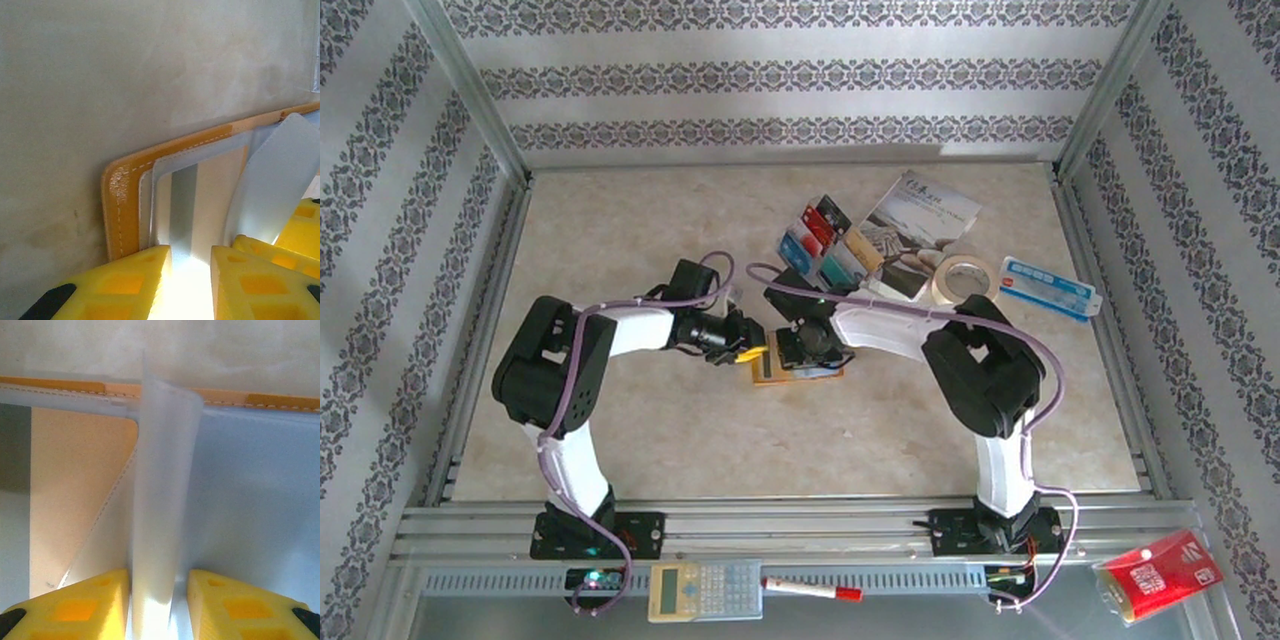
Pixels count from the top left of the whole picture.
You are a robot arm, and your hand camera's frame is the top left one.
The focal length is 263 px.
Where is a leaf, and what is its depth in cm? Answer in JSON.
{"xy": [279, 173], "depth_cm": 13.4}
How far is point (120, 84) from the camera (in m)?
0.067
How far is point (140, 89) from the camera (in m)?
0.072
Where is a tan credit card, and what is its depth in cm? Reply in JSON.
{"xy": [209, 193], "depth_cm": 10.4}
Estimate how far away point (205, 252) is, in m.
0.118
